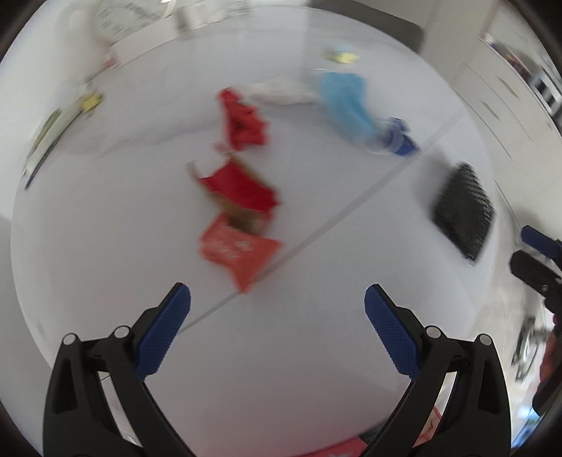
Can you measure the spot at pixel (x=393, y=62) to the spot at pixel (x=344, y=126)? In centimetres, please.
Estimated: 36.3 cm.
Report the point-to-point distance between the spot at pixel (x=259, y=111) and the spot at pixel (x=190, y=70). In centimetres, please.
My estimate is 21.5 cm.
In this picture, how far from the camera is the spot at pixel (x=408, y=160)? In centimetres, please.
Close to 25.9 cm.
